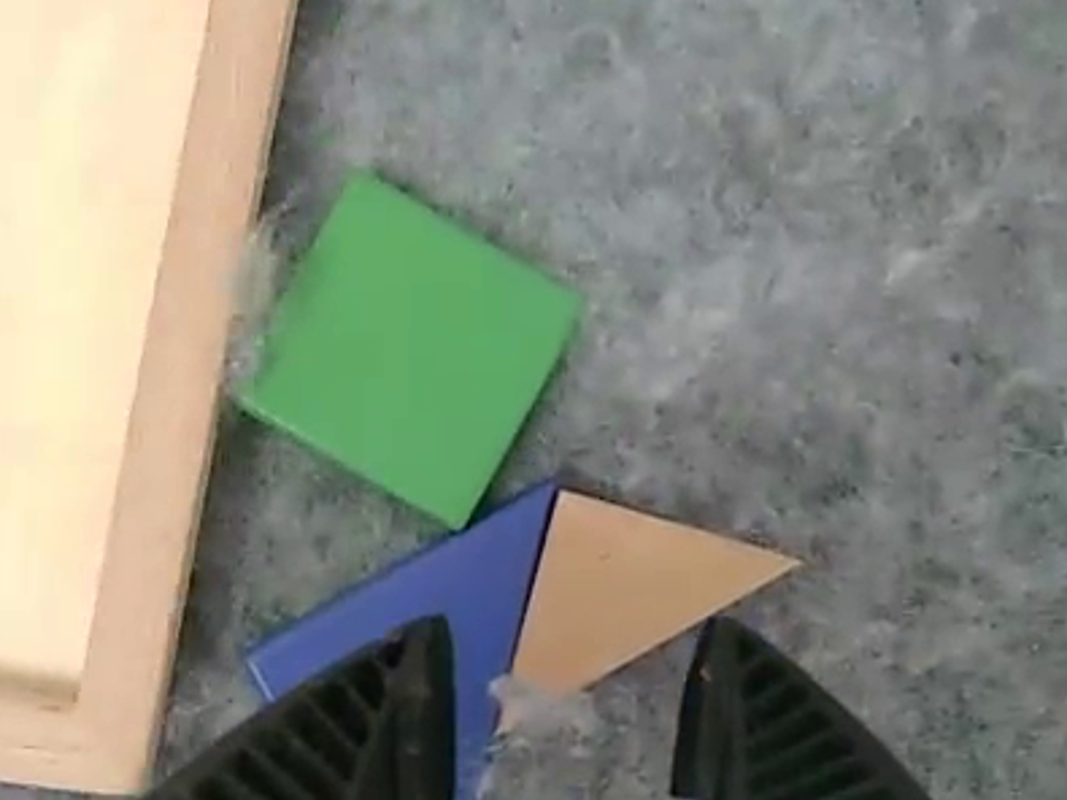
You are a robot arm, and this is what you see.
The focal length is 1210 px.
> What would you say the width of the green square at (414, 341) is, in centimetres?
4 centimetres
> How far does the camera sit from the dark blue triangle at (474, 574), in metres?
0.16 metres
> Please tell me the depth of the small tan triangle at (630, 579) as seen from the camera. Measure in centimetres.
17 centimetres
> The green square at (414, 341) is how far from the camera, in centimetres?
16 centimetres
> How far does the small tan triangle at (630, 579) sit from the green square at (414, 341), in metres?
0.04 metres
